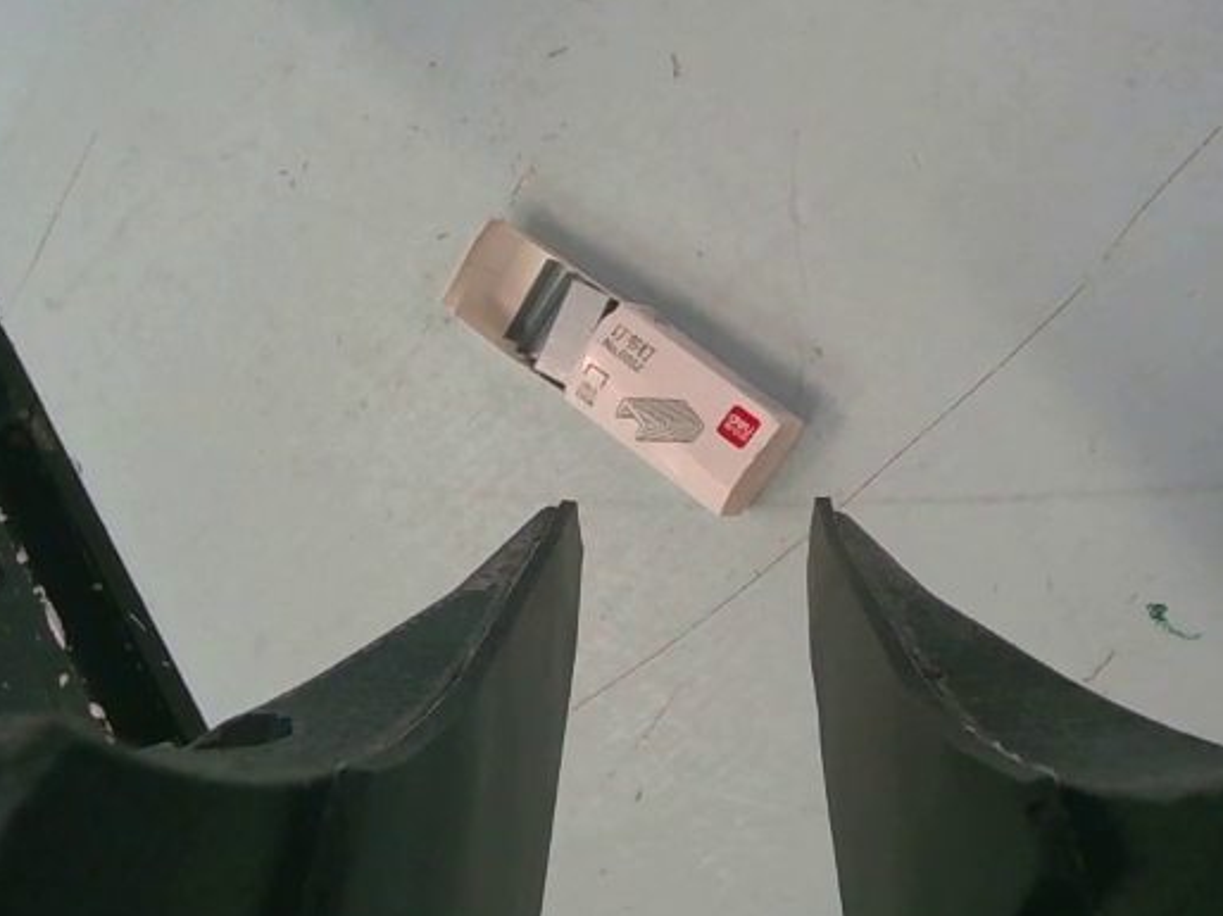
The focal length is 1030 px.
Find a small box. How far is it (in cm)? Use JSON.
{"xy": [638, 377], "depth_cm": 25.8}
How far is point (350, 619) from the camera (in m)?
0.31
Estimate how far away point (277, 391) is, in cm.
32.2
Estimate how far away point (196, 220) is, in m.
0.34
